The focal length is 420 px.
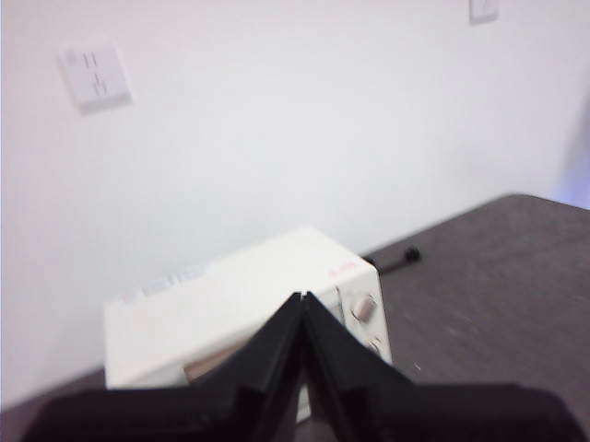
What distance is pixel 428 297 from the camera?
0.83 m

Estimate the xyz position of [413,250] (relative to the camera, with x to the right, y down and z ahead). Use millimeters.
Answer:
(260, 69, 979)

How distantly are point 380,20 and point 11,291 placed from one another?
0.89 m

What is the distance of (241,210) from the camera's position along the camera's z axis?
88.6 cm

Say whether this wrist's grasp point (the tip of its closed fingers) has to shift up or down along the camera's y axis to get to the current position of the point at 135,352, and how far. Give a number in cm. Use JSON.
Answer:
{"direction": "down", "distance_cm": 12.7}

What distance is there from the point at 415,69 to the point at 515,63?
1.040 ft

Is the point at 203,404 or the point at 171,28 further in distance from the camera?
the point at 171,28

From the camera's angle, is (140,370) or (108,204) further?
(108,204)

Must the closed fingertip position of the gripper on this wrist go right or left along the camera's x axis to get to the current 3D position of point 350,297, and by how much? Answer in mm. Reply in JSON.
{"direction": "right", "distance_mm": 65}

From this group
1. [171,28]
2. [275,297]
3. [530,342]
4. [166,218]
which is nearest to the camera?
[275,297]

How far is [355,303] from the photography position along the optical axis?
1.879 ft

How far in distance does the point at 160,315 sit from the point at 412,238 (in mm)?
690

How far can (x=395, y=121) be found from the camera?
3.210 ft

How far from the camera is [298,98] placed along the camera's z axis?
86.3cm

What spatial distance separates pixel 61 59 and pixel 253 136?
13.66 inches

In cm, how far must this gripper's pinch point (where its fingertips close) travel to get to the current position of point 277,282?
46.5

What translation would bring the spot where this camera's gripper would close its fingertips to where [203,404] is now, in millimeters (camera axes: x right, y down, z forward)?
(-14, -6, -69)

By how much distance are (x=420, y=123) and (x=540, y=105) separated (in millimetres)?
411

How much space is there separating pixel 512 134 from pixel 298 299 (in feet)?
3.95

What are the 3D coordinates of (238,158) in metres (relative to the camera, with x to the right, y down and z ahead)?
(-0.130, -0.128, 0.849)

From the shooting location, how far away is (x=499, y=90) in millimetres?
1081

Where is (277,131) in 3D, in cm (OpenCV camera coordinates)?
(-5.0, -18.8, 86.7)

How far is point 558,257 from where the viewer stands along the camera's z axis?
0.87 meters

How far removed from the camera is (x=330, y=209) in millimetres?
978

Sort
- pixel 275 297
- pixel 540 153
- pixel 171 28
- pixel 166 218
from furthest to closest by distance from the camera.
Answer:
pixel 540 153, pixel 166 218, pixel 171 28, pixel 275 297

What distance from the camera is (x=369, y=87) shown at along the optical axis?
3.029 feet

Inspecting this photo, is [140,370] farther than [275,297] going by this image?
No
